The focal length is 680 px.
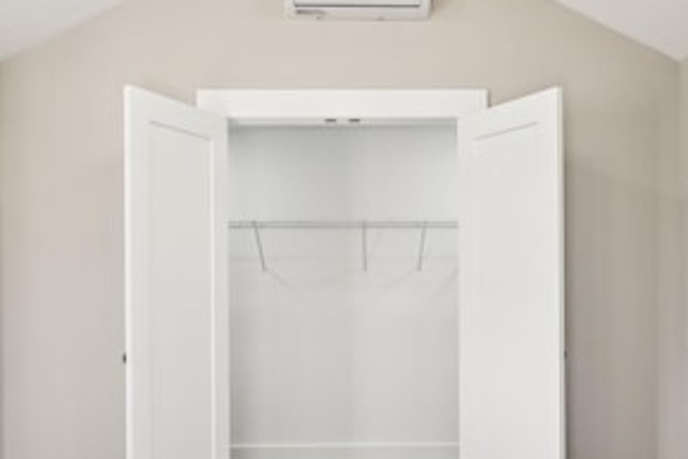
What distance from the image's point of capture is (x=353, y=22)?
3.49 meters

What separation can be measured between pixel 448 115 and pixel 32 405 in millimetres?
2463

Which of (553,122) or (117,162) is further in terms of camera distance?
(117,162)

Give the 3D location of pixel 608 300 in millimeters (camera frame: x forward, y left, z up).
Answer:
(3272, -1295, -355)

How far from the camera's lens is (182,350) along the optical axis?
306 centimetres

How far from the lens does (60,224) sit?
3.40m

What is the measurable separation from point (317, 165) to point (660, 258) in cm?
238

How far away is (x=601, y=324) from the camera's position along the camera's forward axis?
3.26 metres

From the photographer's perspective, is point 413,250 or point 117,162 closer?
point 117,162

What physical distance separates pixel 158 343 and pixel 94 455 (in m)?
0.79

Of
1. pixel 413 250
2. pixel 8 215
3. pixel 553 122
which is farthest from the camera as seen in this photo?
pixel 413 250

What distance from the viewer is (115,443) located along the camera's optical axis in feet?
10.8

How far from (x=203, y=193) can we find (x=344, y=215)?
5.43 ft

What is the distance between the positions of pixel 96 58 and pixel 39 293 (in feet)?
3.85

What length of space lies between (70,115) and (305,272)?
73.6 inches

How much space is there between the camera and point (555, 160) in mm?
2867

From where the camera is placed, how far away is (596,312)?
10.7 feet

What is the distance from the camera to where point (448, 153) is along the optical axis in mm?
4832

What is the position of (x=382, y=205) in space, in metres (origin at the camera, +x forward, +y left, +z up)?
(4.77, -0.27, 0.15)

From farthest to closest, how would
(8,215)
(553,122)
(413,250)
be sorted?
(413,250) > (8,215) > (553,122)

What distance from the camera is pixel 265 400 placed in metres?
4.63

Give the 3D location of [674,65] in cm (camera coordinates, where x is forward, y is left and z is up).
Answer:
(340, -163, 79)
